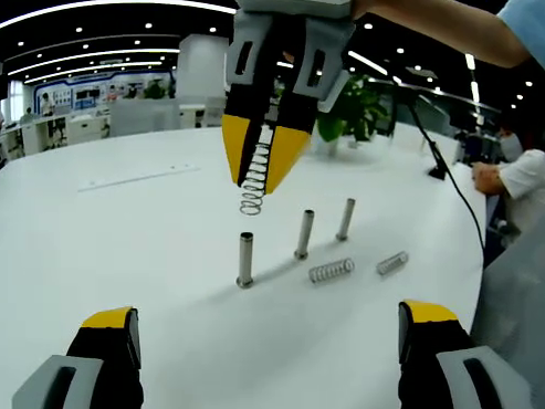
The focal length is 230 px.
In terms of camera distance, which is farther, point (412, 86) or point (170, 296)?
point (412, 86)

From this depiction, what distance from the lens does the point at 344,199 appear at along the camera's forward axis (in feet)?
1.47

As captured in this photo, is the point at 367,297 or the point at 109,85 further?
the point at 109,85

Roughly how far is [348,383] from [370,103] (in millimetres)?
700

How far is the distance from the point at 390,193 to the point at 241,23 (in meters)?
0.49

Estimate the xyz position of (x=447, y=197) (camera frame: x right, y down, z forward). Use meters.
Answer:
(0.510, -0.018, 0.548)

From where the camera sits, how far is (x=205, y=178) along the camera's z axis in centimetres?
47.2

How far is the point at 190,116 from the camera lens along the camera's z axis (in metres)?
2.54

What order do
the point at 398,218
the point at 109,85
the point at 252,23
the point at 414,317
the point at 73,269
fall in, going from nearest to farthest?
the point at 414,317
the point at 252,23
the point at 73,269
the point at 398,218
the point at 109,85

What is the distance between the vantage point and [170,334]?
158 millimetres

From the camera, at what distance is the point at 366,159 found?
810 millimetres

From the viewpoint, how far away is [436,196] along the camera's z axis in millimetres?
540

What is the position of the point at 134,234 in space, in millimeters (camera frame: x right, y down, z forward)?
(-181, 41, 270)

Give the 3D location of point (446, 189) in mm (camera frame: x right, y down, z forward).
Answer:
(564, -45, 612)

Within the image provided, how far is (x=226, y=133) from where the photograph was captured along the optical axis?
15.1cm

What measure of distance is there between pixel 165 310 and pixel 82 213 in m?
0.25

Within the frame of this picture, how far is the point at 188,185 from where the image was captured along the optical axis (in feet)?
1.42

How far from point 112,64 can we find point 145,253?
670.3 centimetres

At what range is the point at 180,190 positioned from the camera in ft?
1.34

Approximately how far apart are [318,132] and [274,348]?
61.6 centimetres

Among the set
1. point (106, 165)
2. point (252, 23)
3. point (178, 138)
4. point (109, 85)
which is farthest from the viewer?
point (109, 85)

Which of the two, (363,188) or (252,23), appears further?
(363,188)

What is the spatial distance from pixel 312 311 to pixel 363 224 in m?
0.20
